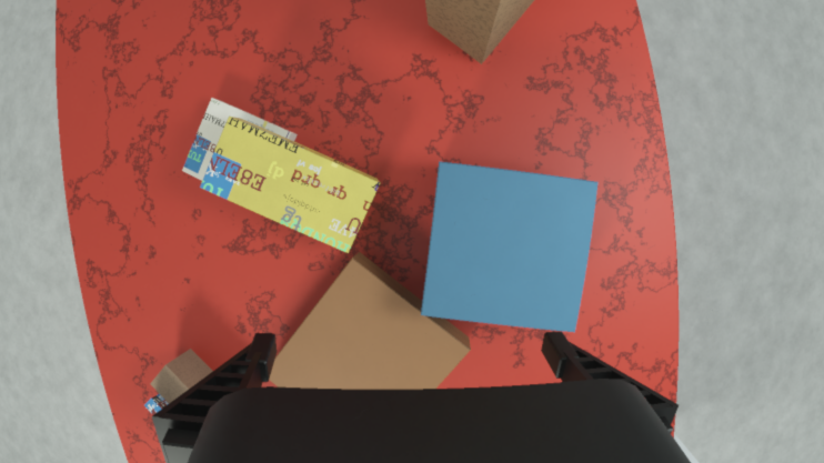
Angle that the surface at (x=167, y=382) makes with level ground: 0 degrees
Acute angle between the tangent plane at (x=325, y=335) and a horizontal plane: 0 degrees
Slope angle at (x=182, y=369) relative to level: 90 degrees
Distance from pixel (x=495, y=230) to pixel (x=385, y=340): 13 cm
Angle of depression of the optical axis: 83 degrees
